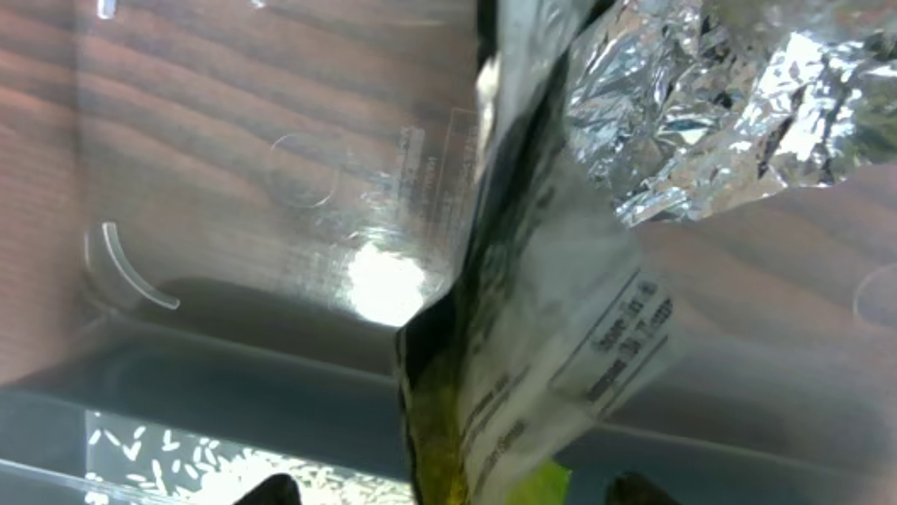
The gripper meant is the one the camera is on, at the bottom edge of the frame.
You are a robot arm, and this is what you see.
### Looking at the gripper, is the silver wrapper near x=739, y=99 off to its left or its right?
Right

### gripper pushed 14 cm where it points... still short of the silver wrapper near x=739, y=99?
No

